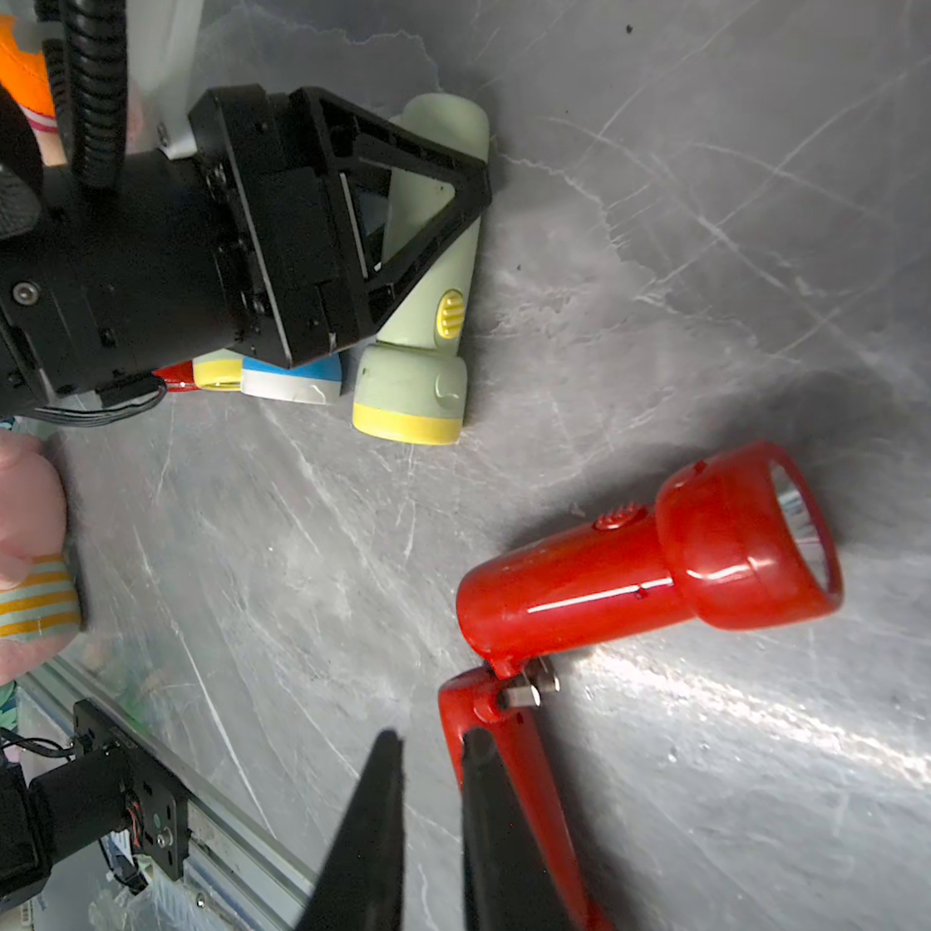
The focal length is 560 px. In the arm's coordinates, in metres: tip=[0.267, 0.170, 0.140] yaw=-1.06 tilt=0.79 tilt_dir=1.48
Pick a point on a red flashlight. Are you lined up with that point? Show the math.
Red flashlight: at (630, 577)
Spot straight below the gripper: (626, 609)
Offset right in the picture ≈ 0.001 m
Offset up in the picture ≈ 0.010 m
Picture right, in the arm's axes = (cos(yaw), sin(yaw)) = (cos(-1.06), sin(-1.06)) = (0.489, -0.872)
Picture up, in the arm's axes = (-sin(yaw), cos(yaw)) = (0.872, 0.489)
Move = offset right × picture right + offset up × picture up = 0.001 × (0.489, -0.872) + 0.010 × (0.872, 0.489) = (0.009, 0.004) m
Goal = tip + move = (0.267, 0.170) + (0.009, 0.004) = (0.276, 0.174) m
Length of the move = √(0.009² + 0.004²) = 0.010 m
Lined up (within 0.02 m)? 0.010 < 0.02, so yes
